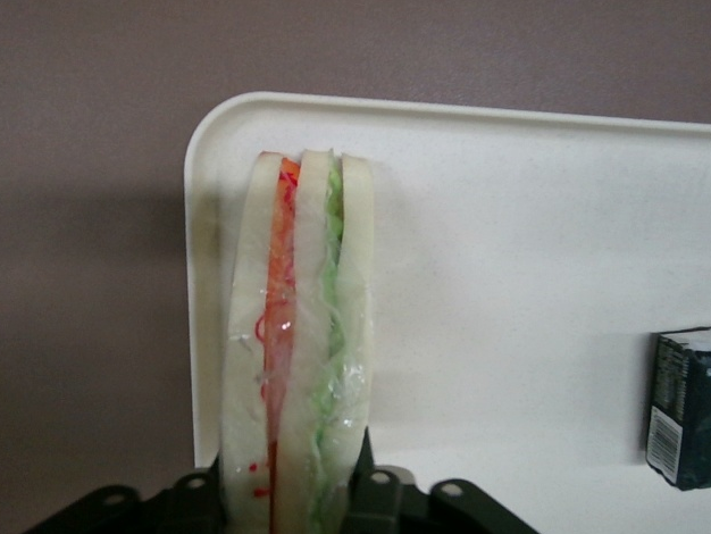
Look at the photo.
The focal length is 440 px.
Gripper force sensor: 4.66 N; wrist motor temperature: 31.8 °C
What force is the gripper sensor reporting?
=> The gripper force sensor is reporting 4.66 N.
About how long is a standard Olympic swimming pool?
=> A standard Olympic swimming pool is 50 metres long.
distance from camera to the tray at 503,255 in inches? Digits only.
=> 8.3
Are the camera and the sandwich at 300,335 separated by more than 2.8in? (yes/no)
=> yes
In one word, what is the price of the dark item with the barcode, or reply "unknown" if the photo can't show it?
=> Unknown
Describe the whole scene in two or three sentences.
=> A sandwich in clear wrap, with red and green fillings, sits between the black fingers of a gripper over an off-white tray. A small dark box-shaped item with a barcode is at the right edge. The tray rests on a plain brownish surface.
Is the spot at pixel 432,263 less than 5.1in from the camera? (yes/no)
=> no
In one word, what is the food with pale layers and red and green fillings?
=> Sandwich
